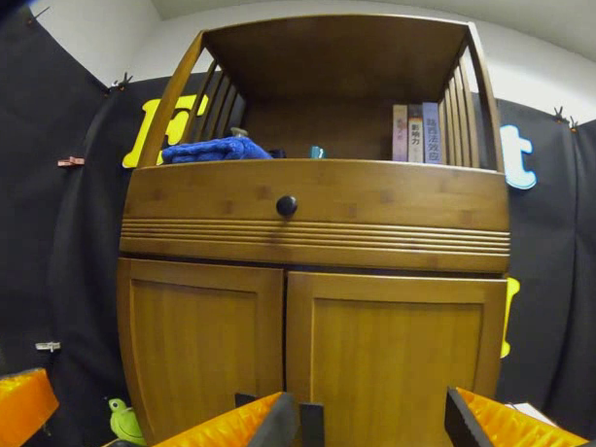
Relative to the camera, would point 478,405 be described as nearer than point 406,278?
Yes

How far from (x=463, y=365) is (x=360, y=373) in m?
0.129

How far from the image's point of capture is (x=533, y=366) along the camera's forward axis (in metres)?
0.725

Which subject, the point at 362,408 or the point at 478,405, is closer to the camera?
the point at 478,405

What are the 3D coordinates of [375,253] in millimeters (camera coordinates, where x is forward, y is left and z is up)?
(333, -86, -37)

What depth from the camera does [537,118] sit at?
912 millimetres

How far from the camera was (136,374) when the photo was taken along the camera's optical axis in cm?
35.8

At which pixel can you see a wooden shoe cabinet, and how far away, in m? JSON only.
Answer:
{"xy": [311, 217], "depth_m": 0.352}

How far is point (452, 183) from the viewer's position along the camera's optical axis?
0.335 meters

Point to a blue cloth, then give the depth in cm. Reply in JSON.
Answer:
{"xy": [216, 150], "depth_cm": 43.9}

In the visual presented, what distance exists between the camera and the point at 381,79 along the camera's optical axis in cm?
66.9

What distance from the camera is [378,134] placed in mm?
749

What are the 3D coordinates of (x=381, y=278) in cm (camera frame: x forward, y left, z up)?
(33.2, -9.3, -7.0)

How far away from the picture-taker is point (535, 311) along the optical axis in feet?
2.496

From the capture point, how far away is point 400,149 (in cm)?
58.8

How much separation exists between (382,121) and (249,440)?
809 millimetres

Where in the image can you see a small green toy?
(126, 422)

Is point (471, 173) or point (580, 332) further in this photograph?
point (580, 332)

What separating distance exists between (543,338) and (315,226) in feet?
3.228

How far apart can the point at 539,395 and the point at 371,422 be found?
3.128 feet
